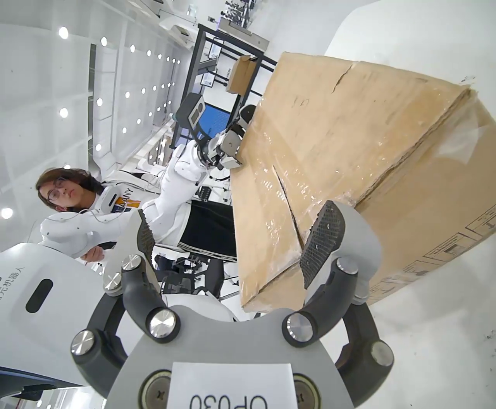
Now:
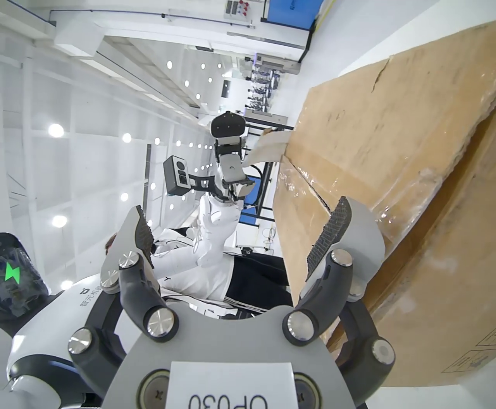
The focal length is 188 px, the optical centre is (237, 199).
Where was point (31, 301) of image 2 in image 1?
out of view
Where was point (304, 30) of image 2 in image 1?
out of view
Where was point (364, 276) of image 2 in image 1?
on the gripper
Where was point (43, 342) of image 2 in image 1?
out of view
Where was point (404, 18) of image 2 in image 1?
out of view
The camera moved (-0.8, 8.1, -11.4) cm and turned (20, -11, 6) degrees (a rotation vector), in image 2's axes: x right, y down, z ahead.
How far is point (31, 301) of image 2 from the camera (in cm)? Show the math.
Match in image 1: out of view, so can't triangulate
Depth by eye ≈ 42.4 cm
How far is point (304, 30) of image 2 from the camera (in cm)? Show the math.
Match in image 1: out of view, so can't triangulate
Depth by eye ≈ 351.7 cm
